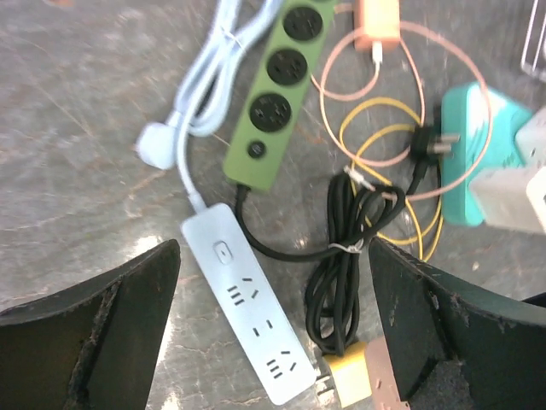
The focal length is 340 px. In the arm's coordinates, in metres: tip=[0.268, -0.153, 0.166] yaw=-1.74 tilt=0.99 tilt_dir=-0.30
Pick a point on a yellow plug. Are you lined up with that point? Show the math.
Yellow plug: pixel (347, 369)
Spot straight below the gripper: (245, 244)
Error right in the image ≈ 0.091 m
Error up in the image ≈ -0.110 m
Image right, in the arm's axes = (cos(yaw), sin(yaw)) = (cos(-1.74), sin(-1.74)) = (-0.168, -0.986)
Image up, in the arm's axes = (-sin(yaw), cos(yaw)) = (0.986, -0.168)
Move = error right * image right + error up * image up = 0.091 * (-0.168, -0.986) + (-0.110) * (0.986, -0.168) = (-0.124, -0.071) m
Goal = tip + move = (0.268, -0.153) + (-0.124, -0.071) = (0.144, -0.224) m
Distance to move = sqrt((-0.124)^2 + (-0.071)^2) = 0.143 m
Lined up (within 0.02 m)? 0.143 >= 0.02, so no
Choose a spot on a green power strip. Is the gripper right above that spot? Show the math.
Green power strip: pixel (268, 119)
Spot straight below the gripper: (245, 244)
Error right in the image ≈ 0.018 m
Error up in the image ≈ 0.106 m
Image right, in the arm's axes = (cos(yaw), sin(yaw)) = (cos(-1.74), sin(-1.74)) = (-0.168, -0.986)
Image up, in the arm's axes = (-sin(yaw), cos(yaw)) = (0.986, -0.168)
Move = error right * image right + error up * image up = 0.018 * (-0.168, -0.986) + 0.106 * (0.986, -0.168) = (0.101, -0.036) m
Goal = tip + move = (0.268, -0.153) + (0.101, -0.036) = (0.369, -0.189) m
Distance to move = sqrt(0.101^2 + (-0.036)^2) = 0.107 m
Lined up (within 0.02 m)? 0.107 >= 0.02, so no
